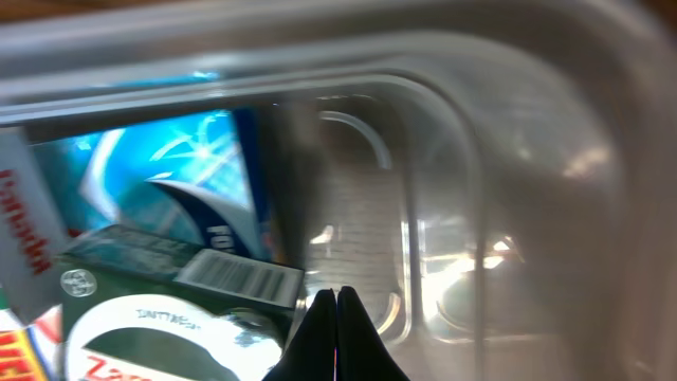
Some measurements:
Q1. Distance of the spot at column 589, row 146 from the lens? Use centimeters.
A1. Roughly 12.6 cm.

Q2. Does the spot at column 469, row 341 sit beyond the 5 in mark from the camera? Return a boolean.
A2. True

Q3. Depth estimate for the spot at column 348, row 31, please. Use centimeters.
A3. Roughly 11.8 cm.

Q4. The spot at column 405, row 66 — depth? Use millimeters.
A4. Roughly 121 mm.

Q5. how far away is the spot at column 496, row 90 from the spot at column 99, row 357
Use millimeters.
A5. Roughly 149 mm.

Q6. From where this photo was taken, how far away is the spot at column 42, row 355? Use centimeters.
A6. Roughly 13.1 cm.

